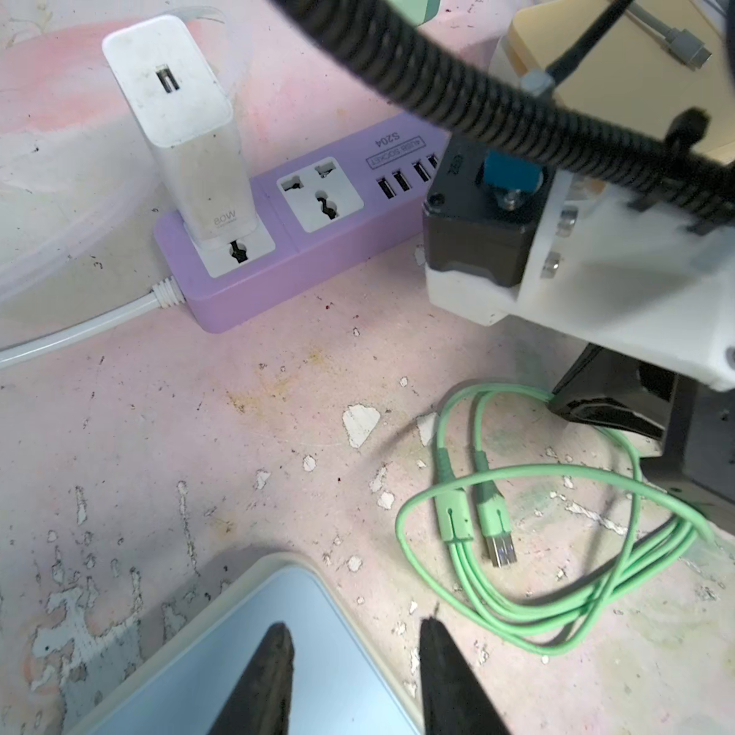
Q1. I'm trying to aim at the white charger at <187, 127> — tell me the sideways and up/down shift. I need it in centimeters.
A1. 6.0 cm to the left, 10.1 cm up

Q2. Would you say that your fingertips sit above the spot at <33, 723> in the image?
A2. yes

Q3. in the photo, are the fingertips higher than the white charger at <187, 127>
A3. no

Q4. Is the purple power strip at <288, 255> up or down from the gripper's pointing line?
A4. up

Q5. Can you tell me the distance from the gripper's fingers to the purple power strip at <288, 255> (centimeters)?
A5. roughly 15.2 cm

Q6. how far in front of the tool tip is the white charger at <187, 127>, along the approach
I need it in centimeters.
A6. roughly 10.9 cm

